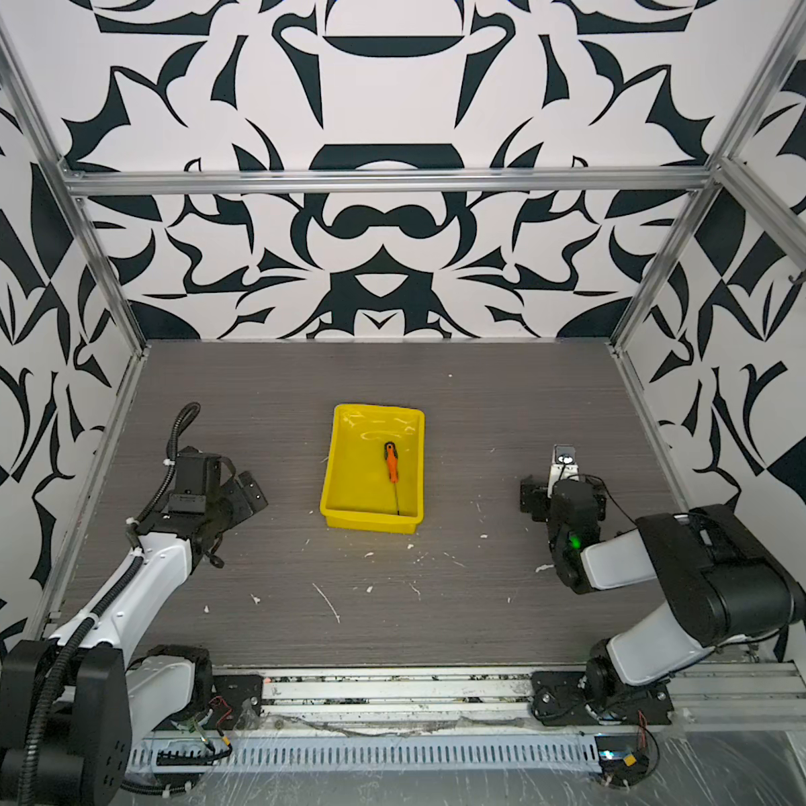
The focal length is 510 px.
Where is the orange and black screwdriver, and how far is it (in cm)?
(390, 451), 100.9 cm
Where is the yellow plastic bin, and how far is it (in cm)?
(357, 494), 98.9 cm
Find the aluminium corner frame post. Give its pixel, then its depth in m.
(103, 270), 1.094 m
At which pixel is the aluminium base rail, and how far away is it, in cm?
(723, 697), 76.6 cm
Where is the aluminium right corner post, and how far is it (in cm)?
(691, 216), 99.6 cm
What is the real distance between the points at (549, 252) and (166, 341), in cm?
92.5
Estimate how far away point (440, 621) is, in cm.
83.9
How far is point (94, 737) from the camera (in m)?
0.404
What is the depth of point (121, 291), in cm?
115.7
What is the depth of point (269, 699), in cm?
76.0
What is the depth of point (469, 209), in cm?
102.3
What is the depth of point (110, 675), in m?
0.419
